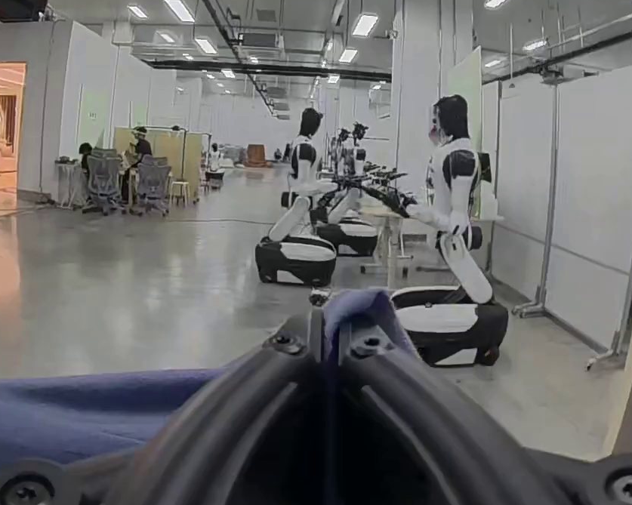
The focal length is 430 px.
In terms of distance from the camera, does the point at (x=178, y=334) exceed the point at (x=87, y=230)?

no

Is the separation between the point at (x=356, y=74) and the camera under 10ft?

no

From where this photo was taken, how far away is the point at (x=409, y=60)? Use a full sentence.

In this image, the depth of the point at (x=409, y=60) is roughly 18.5ft.

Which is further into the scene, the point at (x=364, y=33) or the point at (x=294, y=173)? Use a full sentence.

From the camera's viewpoint, the farther of the point at (x=364, y=33) and the point at (x=294, y=173) is the point at (x=364, y=33).

